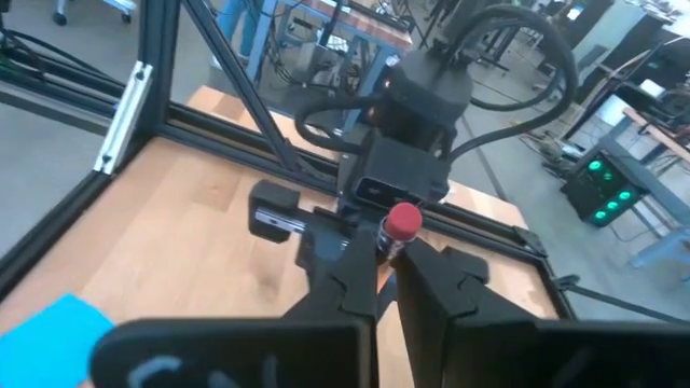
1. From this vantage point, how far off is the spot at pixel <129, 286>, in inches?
13.9in
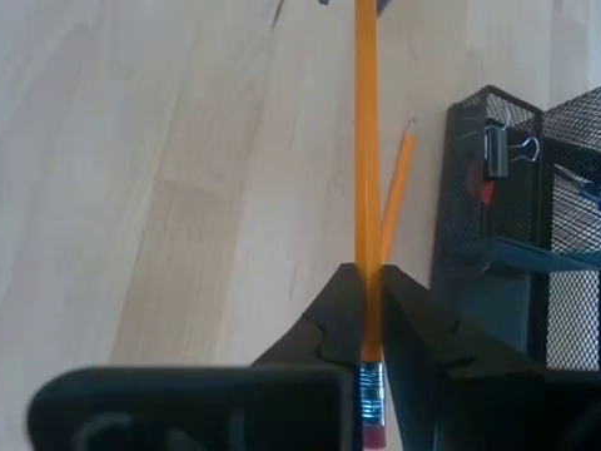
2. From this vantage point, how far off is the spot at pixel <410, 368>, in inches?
2.5in
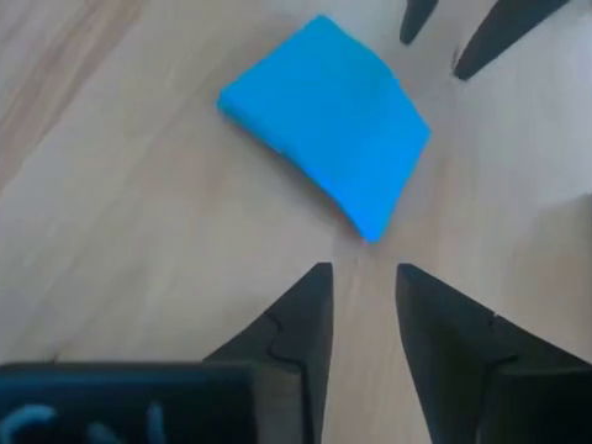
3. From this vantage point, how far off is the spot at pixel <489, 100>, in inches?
8.9in
